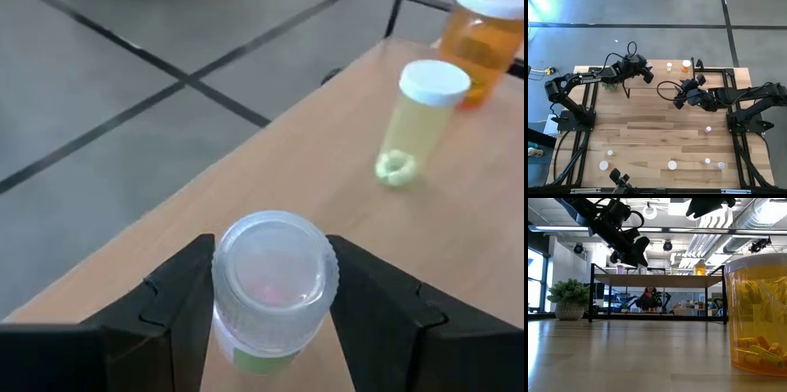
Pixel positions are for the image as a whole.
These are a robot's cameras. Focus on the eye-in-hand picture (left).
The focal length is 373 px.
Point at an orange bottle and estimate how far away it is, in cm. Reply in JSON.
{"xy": [492, 31], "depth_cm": 19.8}
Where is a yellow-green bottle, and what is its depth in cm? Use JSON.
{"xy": [422, 122], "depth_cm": 16.6}
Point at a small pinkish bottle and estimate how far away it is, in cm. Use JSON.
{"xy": [273, 280], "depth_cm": 9.3}
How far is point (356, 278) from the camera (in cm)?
8.2
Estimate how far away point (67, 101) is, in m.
1.883
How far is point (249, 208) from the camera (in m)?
0.181
